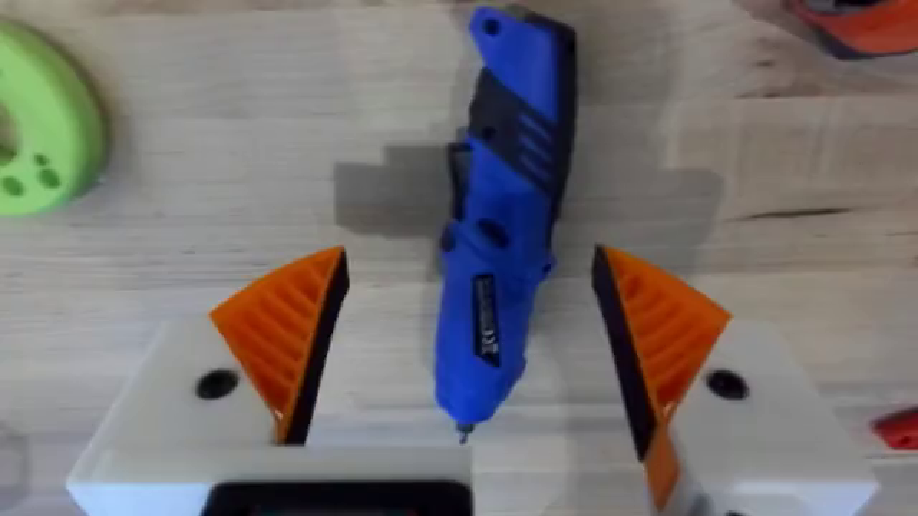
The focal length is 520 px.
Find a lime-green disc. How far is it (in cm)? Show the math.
Pixel: (52, 165)
Edge pixels: (53, 48), (53, 207)
Apparent size = 207 - 48 = 159 px
Actual size ~ 7.1 cm
Distance from the camera = focal length * actual size / apparent size = 520 * 7.1 / 159 = 23.2 cm
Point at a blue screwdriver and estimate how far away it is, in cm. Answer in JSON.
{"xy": [511, 156], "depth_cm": 21.7}
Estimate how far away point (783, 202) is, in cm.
26.5
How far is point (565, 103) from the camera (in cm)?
21.4
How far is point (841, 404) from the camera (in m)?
0.321
